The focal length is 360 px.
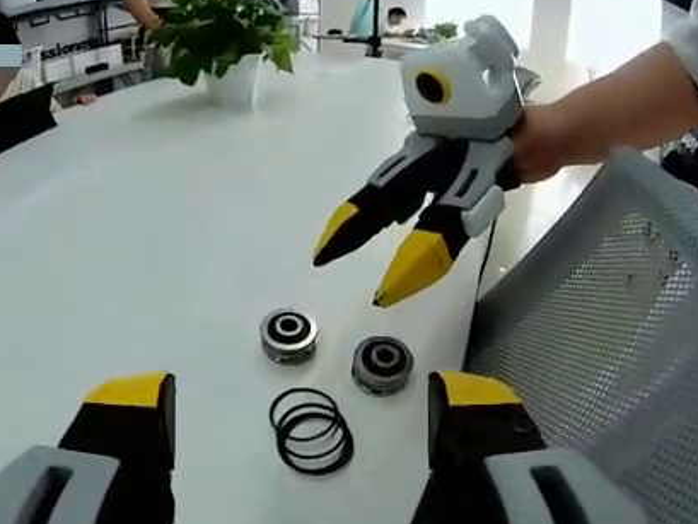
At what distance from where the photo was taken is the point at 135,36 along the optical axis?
201.4 centimetres

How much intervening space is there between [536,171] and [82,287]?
41.2cm

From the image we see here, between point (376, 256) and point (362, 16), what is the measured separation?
1.890 m

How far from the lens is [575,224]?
242mm

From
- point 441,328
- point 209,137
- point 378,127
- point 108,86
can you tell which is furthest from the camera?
point 108,86

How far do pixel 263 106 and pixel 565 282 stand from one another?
0.748 m

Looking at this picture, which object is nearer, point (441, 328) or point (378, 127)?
point (441, 328)

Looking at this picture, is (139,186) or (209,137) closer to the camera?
(139,186)

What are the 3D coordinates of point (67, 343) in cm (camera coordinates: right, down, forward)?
(-22.8, 7.8, 22.8)

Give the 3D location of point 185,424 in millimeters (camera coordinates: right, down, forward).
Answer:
(-103, 110, 204)

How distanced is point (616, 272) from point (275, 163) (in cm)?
46.6

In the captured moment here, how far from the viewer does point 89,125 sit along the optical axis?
0.657m

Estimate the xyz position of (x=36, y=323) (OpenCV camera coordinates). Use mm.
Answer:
(-277, 68, 234)

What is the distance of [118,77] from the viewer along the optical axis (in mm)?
1958

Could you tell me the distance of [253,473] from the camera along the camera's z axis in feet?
0.613

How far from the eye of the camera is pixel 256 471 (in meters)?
0.188

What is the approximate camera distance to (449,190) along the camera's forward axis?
21.1 centimetres

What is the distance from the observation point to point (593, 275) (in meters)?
0.218

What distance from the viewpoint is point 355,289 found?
1.061ft

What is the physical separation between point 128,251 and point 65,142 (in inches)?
19.68

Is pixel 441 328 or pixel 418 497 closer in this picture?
pixel 418 497

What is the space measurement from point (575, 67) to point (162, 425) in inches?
216.04

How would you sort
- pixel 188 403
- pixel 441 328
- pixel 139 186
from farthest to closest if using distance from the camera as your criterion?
pixel 139 186, pixel 441 328, pixel 188 403
